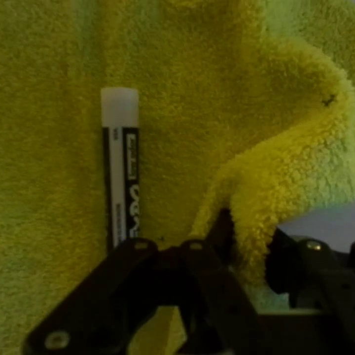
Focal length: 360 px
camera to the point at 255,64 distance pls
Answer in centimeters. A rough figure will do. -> 17 cm.
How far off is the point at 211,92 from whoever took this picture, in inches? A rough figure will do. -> 7 in.
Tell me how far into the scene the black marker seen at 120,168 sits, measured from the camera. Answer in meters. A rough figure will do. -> 0.18 m.
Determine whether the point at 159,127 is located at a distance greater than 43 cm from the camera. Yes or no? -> No.
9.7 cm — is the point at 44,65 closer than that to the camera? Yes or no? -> No.
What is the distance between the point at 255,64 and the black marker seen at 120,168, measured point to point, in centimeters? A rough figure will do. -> 8 cm.
